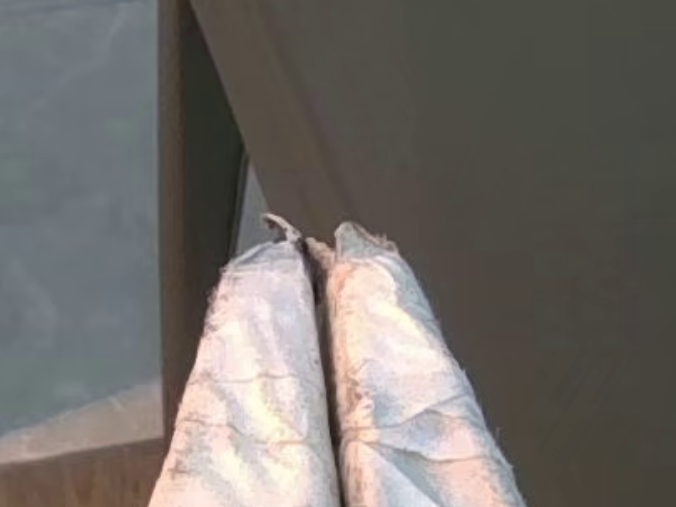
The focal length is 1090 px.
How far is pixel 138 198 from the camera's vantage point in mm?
1068

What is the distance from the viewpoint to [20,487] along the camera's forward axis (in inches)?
33.40

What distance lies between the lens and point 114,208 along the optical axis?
1.05 meters

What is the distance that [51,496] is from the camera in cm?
84.8

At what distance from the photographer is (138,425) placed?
2.969 ft

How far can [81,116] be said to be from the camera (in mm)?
1136

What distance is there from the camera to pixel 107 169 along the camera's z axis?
108.6cm

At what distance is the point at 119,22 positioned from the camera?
49.04 inches

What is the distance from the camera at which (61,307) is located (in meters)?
0.97
